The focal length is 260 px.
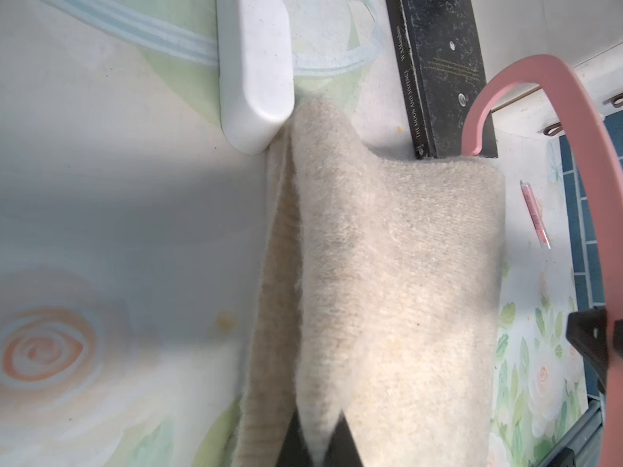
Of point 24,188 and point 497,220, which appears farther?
point 497,220

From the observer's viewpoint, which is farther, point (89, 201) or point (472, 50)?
point (472, 50)

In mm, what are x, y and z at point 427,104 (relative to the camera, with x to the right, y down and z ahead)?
(118, -122, 271)

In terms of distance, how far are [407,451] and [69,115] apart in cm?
23.0

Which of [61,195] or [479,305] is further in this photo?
[479,305]

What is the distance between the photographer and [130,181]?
145 mm

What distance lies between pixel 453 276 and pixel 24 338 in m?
0.222

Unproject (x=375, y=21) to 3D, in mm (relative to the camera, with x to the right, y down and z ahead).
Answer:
(64, -196, 271)

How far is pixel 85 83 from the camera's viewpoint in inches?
5.59

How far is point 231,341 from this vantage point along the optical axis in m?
0.161

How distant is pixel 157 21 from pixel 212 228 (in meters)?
0.118

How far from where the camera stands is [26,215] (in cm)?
12.3

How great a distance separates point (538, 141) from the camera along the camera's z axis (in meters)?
0.492

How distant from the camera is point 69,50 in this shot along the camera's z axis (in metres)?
0.141

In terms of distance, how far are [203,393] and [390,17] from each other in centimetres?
35.5

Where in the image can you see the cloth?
[388,282]

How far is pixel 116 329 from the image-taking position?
5.26 inches

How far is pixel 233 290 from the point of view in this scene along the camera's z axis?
165 millimetres
